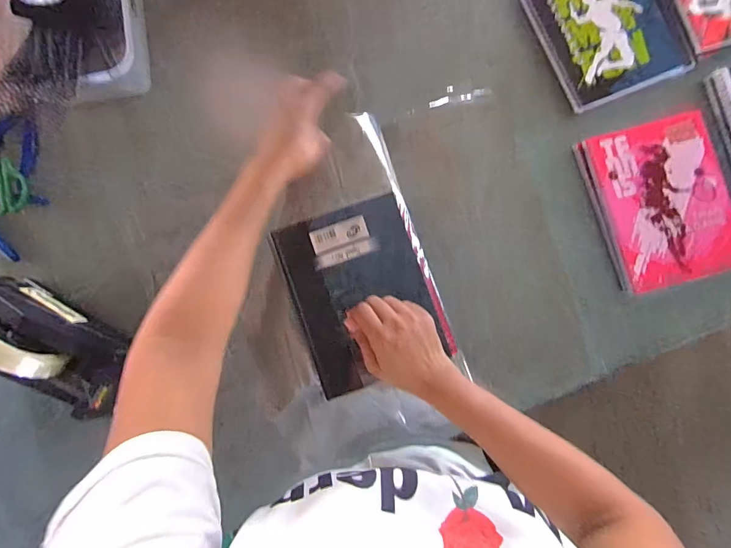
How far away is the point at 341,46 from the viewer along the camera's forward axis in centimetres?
53.7

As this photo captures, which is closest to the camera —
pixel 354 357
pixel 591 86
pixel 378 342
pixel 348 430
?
pixel 378 342

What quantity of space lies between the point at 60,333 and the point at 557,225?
0.602 metres

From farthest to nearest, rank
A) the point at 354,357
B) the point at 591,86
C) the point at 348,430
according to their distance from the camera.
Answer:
the point at 348,430
the point at 591,86
the point at 354,357

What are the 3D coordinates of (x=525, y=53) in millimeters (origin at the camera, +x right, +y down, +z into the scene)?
(205, -283, 527)

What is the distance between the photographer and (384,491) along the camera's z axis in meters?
0.310

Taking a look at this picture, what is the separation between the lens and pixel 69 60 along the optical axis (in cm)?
47.2

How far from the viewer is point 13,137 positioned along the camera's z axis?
0.530 metres

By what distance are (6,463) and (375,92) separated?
669 mm

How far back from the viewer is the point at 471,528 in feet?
0.952

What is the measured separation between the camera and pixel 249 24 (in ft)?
1.772

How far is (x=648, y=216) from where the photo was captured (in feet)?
1.635

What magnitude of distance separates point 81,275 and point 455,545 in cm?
54.8

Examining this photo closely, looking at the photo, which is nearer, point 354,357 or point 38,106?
point 354,357

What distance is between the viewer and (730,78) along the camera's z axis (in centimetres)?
51.6

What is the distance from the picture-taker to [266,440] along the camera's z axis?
1.860 feet

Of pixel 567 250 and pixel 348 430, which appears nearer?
pixel 567 250

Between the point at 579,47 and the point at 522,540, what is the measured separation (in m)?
0.549

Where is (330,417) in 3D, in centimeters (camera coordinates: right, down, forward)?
(-5.2, 21.1, 60.0)

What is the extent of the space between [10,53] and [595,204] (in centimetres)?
75.9

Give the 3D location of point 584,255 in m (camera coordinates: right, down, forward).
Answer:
(0.276, -0.023, 0.518)

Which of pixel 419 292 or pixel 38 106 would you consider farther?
pixel 38 106

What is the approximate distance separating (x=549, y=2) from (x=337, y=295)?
0.461m
